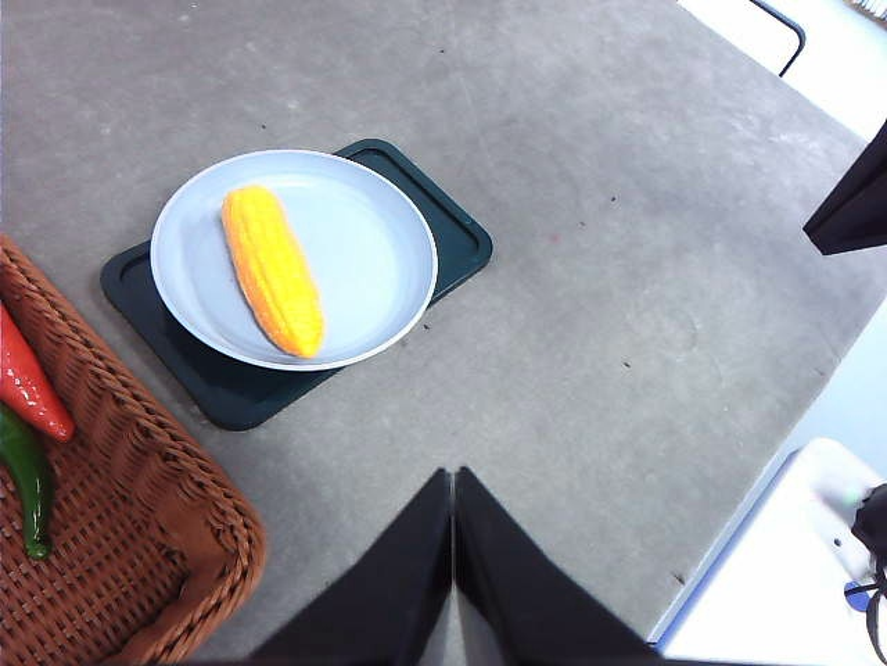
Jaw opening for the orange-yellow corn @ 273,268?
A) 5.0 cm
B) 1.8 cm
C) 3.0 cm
A)
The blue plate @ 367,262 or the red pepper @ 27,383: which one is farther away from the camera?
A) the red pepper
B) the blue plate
B)
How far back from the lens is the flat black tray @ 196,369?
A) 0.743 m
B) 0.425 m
B)
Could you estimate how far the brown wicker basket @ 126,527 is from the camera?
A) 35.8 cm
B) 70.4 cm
A)
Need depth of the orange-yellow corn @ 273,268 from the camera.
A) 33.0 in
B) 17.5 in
B)
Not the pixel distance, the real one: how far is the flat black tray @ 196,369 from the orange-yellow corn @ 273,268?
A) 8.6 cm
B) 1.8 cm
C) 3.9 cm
A)
